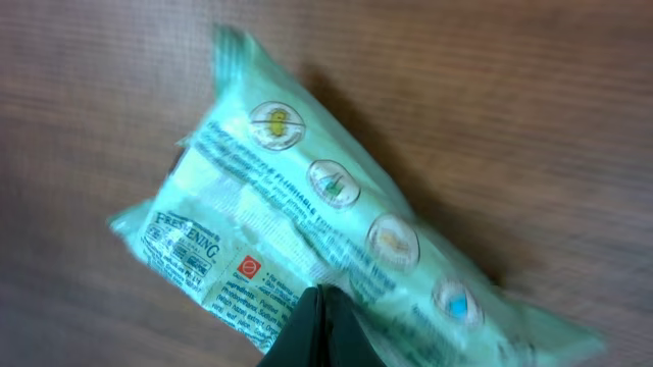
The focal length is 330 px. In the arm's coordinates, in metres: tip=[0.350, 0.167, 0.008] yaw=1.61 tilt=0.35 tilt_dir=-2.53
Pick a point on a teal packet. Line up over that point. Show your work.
Teal packet: pixel (278, 215)
Going straight down, the gripper lands at: (334, 274)
Offset right in the image ≈ -0.010 m
Offset up in the image ≈ 0.027 m
Image right, in the arm's axes = (cos(yaw), sin(yaw)) = (cos(1.61), sin(1.61)) = (-0.039, 0.999)
Image up, in the arm's axes = (-sin(yaw), cos(yaw)) = (-0.999, -0.039)
Move = offset right * image right + offset up * image up = -0.010 * (-0.039, 0.999) + 0.027 * (-0.999, -0.039) = (-0.027, -0.011) m
Target = tip + move = (0.350, 0.167) + (-0.027, -0.011) = (0.323, 0.156) m
Length of the move = sqrt((-0.027)^2 + (-0.011)^2) = 0.029 m
Lined up already (within 0.02 m)? 0.029 >= 0.02, so no
